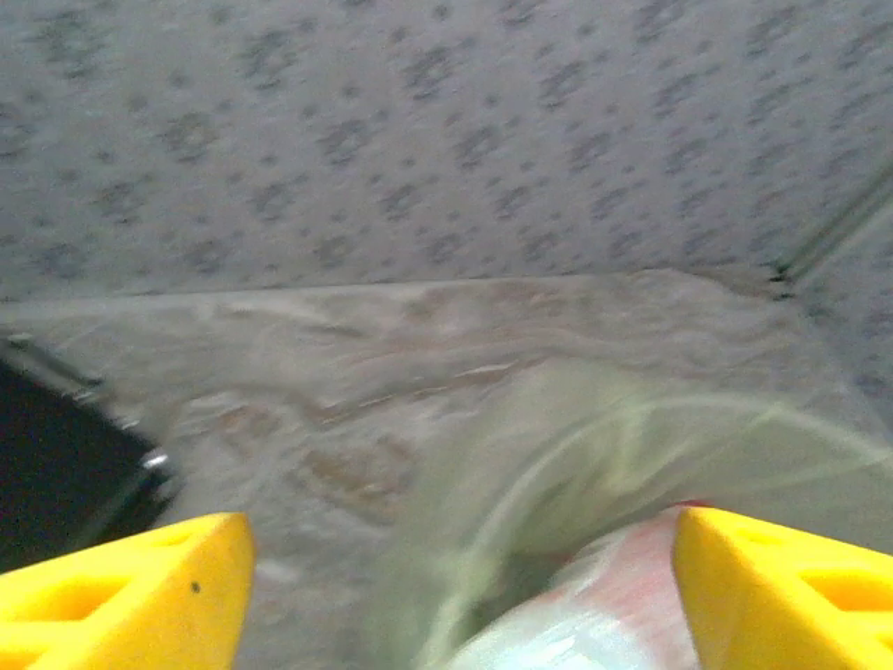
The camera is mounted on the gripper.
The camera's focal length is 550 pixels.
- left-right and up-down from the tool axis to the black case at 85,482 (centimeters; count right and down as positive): [-24.0, 16.3]
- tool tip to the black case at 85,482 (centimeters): 35.3
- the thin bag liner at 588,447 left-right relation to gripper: right
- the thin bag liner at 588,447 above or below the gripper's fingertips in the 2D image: above
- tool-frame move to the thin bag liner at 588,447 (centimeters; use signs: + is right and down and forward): [4.6, 5.0, 9.3]
